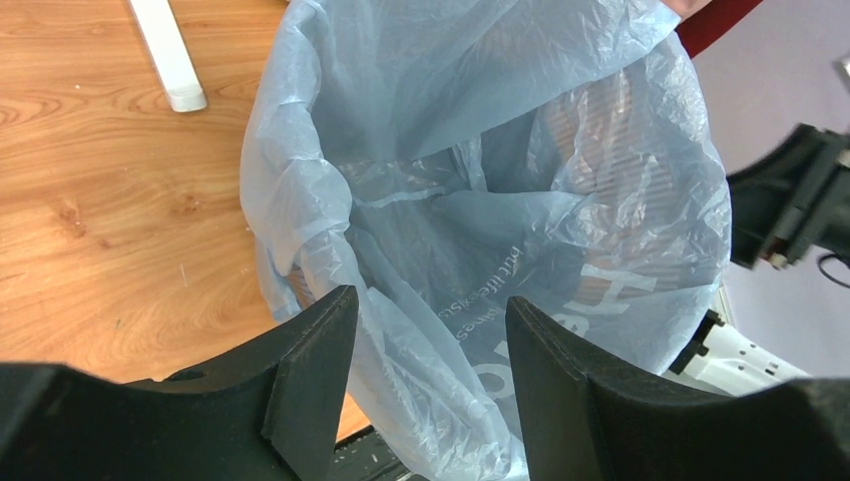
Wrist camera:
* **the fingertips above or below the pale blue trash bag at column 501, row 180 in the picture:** below
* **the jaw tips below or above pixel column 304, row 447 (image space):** above
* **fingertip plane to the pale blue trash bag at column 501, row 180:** 23.1 centimeters
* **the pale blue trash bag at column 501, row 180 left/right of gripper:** right
